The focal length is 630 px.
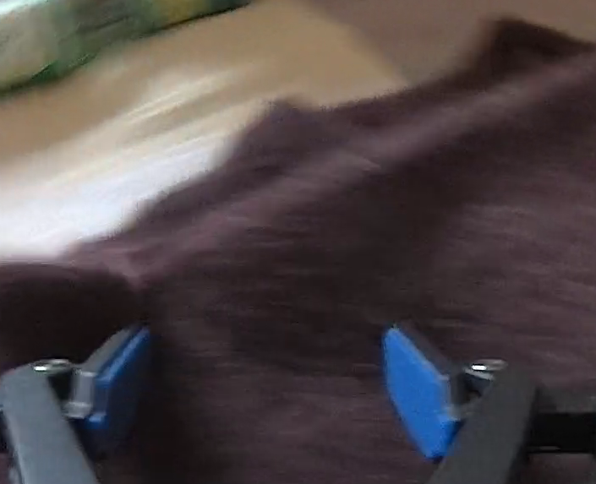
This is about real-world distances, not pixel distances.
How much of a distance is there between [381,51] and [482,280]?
160 millimetres

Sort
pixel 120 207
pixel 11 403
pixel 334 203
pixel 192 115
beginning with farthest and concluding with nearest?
pixel 192 115
pixel 120 207
pixel 334 203
pixel 11 403

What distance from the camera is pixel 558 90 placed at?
8.46 inches

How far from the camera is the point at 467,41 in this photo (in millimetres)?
299

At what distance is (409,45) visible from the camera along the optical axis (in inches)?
11.62

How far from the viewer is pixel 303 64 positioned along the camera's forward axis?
28.3 cm

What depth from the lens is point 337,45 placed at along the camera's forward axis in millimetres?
297

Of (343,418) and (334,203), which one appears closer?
(343,418)

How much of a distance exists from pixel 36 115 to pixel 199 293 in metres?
0.156

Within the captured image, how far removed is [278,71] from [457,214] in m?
0.131

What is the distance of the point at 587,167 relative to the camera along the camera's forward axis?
0.651 feet

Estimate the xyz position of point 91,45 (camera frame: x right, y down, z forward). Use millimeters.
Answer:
(-106, -100, 301)

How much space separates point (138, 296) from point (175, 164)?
92 mm

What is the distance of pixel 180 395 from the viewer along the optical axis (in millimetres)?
140

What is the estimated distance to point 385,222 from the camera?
6.92 inches

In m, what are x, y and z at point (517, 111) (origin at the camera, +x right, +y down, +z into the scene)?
(0.077, -0.044, 0.207)

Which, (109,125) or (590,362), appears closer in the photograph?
(590,362)

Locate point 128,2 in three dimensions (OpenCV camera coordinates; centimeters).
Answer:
(-8.9, -12.6, 30.7)

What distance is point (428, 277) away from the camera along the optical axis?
166mm

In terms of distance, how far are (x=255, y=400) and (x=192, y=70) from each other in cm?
18.7

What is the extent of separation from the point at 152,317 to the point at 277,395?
0.036 meters

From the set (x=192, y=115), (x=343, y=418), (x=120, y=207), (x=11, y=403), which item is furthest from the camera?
(x=192, y=115)

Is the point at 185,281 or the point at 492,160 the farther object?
the point at 492,160
